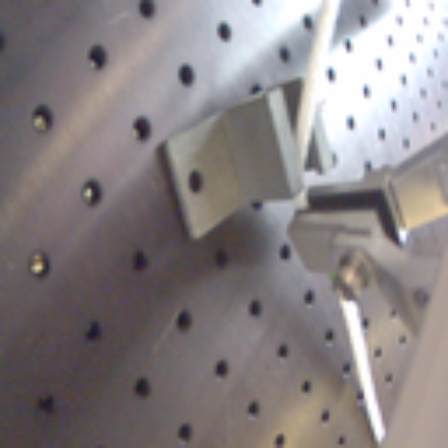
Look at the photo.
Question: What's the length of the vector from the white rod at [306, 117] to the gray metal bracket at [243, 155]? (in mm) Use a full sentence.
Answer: The vector from the white rod at [306, 117] to the gray metal bracket at [243, 155] has a length of 27 millimetres.

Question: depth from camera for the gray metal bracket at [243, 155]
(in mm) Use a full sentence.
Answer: Relative to the camera, the gray metal bracket at [243, 155] sits at a depth of 140 millimetres.

